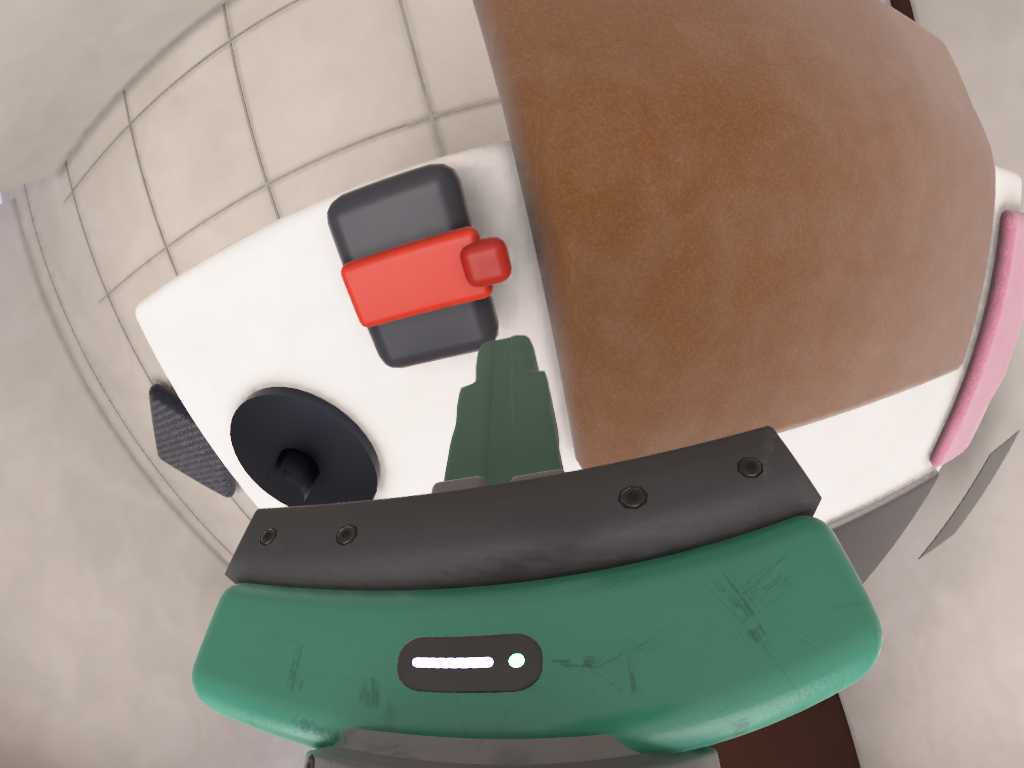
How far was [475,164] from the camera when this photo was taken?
240mm

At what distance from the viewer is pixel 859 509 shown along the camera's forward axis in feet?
1.595

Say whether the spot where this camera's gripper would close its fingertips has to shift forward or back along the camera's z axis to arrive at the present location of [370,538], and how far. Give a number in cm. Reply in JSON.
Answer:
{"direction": "back", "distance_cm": 9.0}

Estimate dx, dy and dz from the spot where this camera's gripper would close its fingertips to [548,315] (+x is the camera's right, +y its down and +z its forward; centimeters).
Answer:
(2.9, -4.4, 15.0)

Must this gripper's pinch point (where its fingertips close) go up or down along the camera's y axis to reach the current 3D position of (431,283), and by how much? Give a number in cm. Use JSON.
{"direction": "up", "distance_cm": 5.0}

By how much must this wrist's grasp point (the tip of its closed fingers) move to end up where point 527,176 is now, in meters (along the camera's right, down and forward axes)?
(0.010, -0.116, 0.062)

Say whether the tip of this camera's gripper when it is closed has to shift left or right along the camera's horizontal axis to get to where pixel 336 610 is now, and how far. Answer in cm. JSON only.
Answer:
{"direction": "left", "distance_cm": 2.6}

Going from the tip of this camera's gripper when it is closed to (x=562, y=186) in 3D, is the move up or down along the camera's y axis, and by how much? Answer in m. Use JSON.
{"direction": "up", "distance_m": 0.107}

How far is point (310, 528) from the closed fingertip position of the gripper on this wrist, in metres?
0.102

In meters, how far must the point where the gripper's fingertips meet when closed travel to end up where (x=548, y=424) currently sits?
0.059

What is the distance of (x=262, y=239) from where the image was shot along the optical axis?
0.854ft

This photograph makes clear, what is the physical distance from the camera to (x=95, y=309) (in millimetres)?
988

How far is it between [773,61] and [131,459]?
2.716 meters

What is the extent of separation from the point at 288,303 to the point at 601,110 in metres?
0.279

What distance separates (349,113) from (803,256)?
1.023m

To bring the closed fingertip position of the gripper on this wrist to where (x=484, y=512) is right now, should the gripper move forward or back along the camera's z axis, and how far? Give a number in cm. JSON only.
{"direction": "back", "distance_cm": 9.0}

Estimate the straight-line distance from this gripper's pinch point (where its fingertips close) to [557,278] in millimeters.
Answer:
113

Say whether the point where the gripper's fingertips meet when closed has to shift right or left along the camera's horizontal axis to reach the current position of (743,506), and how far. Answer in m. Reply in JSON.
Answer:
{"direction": "right", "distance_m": 0.036}

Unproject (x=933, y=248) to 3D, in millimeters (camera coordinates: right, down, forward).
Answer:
(409, -131, 203)

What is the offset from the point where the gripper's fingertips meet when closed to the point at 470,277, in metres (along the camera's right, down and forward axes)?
(-0.023, -0.051, 0.064)
